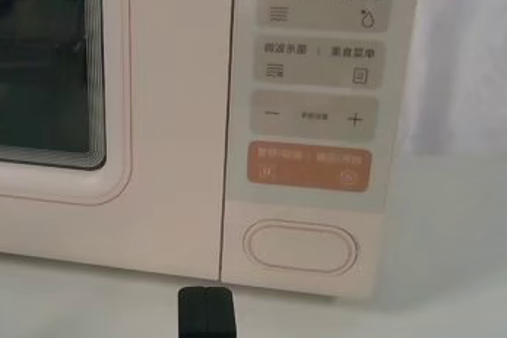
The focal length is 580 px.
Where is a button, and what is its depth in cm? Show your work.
Location: (301, 248)
Edge pixels: (243, 240), (358, 253)
Apparent size = √((358 − 243)² + (253 − 240)²) = 116 px
Physical size ≈ 5.8 cm
Distance from the camera = focal length × physical size ÷ apparent size = 580 × 5.8 ÷ 116 = 29.0 cm
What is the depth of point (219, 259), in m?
0.31
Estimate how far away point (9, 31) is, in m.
0.29
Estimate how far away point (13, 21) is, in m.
0.29
